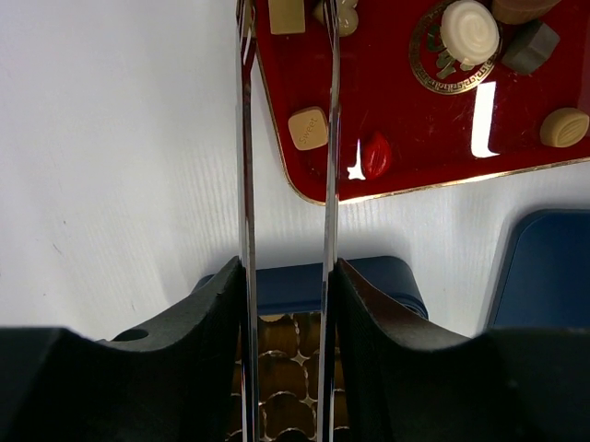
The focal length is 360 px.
Q1. In the camera's view, should the gripper head right or left to get from the tan cube at pixel (x=307, y=129) to the tan round at pixel (x=564, y=127)?
A1. right

Q2. If the cream round at pixel (x=469, y=29) were moved slightly leftward in the frame, would it get farther from the tan round at pixel (x=564, y=127) in the image?
A2. yes

Q3. An arrow in the image starts at the cream round at pixel (x=469, y=29) and ends at the tan cube at pixel (x=307, y=129). Ignoring vertical movement, which way does it point, right or left?
A3. left

